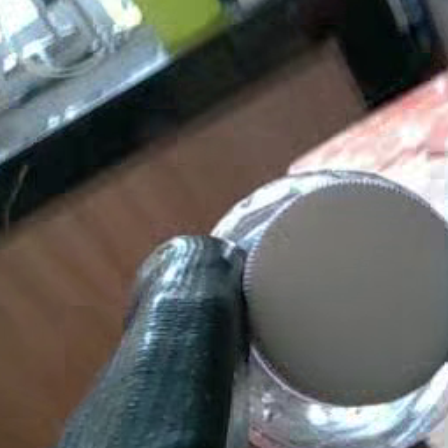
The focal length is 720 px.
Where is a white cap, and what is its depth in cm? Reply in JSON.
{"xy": [354, 281], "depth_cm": 9.0}
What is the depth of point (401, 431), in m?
0.112
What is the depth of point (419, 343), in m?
0.088
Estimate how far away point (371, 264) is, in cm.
9.0
